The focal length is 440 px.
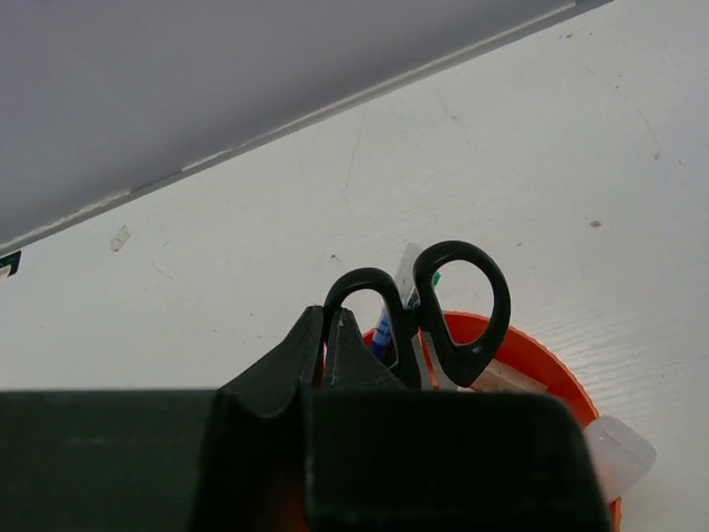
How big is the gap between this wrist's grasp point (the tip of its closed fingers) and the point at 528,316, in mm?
208

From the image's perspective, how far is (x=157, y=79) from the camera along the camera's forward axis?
1.406 ft

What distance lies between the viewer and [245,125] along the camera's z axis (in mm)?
498

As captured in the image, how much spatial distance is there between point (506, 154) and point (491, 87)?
8.2 centimetres

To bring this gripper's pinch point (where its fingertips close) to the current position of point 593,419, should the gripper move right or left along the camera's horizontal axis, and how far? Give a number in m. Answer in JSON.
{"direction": "right", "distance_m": 0.111}

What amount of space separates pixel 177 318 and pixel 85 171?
23.8 cm

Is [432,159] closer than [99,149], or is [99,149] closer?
[432,159]

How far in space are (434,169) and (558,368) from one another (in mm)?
230

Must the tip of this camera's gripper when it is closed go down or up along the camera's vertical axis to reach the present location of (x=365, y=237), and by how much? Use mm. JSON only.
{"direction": "up", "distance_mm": 45}

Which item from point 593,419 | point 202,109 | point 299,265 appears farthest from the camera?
point 202,109

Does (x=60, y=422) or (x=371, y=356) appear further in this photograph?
(x=371, y=356)

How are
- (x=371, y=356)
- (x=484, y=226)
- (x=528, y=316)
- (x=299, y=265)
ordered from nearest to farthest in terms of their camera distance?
(x=371, y=356) → (x=528, y=316) → (x=484, y=226) → (x=299, y=265)

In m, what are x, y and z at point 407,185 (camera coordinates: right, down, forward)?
(0.054, -0.076, 0.389)

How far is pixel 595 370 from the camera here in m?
0.28

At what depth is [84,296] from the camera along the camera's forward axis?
46.8cm

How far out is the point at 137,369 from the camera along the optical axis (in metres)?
0.40

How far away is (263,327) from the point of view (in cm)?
37.5

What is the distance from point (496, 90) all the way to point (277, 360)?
1.282ft

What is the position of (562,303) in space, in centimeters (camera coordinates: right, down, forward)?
(15.2, 2.3, 30.4)

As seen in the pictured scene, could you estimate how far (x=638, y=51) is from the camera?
370 millimetres

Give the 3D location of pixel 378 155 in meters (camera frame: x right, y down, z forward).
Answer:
(0.031, -0.109, 0.415)

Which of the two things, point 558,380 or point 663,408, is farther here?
point 663,408

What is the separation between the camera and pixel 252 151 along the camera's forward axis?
18.72 inches

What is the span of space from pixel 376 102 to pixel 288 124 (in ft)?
0.37

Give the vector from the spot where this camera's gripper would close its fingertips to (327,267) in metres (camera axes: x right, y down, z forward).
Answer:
(-0.011, -0.019, 0.230)

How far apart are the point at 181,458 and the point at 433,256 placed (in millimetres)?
133

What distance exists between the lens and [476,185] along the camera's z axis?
36.6 centimetres
